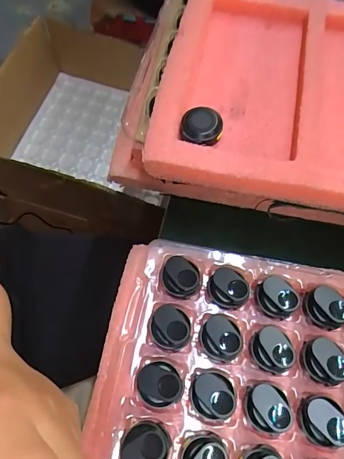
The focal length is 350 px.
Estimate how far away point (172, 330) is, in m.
0.235
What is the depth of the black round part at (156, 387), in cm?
23.0
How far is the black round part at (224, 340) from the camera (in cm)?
24.3
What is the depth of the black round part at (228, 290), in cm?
25.8
